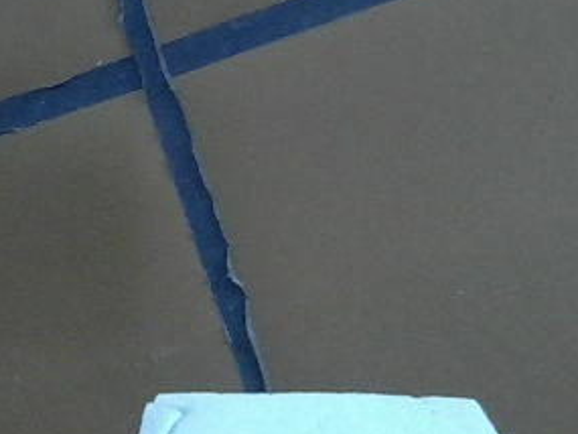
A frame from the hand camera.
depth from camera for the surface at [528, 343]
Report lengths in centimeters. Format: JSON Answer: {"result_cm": 28.4}
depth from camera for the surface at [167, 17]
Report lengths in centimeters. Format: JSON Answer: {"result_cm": 26.2}
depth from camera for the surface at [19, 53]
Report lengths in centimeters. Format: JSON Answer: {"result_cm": 26.3}
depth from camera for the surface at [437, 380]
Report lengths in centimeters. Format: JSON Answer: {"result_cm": 28.6}
